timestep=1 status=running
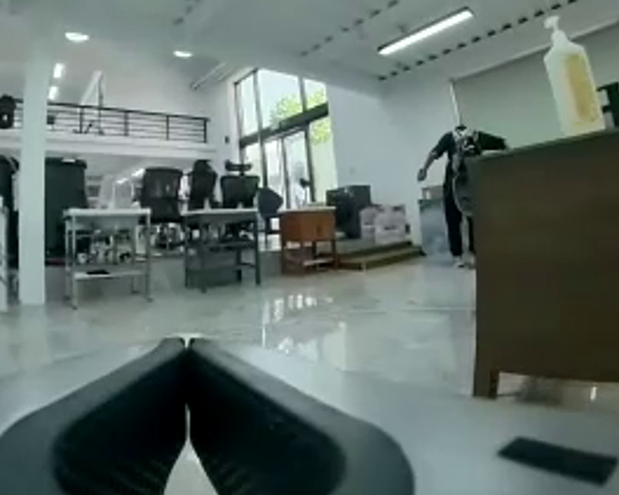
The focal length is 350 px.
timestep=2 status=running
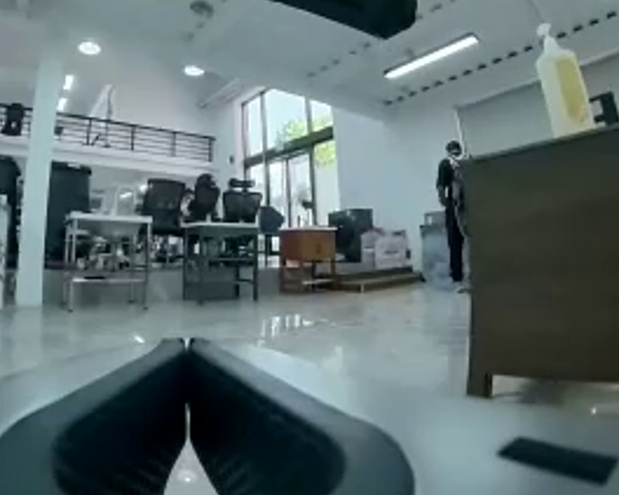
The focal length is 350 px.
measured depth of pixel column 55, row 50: 2.37 metres
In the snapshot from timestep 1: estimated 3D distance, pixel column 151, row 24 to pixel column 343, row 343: 3.56 metres
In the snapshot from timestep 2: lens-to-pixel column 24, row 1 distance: 1.94 metres
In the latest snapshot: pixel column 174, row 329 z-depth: 2.32 metres
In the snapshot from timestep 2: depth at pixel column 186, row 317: 2.72 metres
